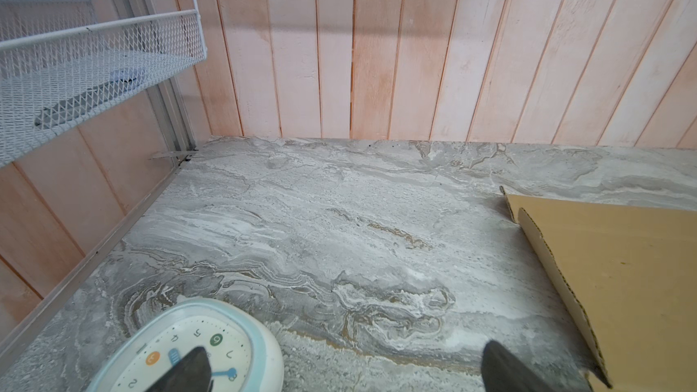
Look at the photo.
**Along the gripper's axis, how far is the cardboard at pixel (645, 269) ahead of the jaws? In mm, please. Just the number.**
144

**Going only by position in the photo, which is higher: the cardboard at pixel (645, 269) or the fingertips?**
the cardboard at pixel (645, 269)

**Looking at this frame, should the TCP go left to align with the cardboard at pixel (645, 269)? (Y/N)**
N

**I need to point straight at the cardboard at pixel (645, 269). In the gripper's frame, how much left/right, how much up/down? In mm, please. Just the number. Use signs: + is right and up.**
293, -85

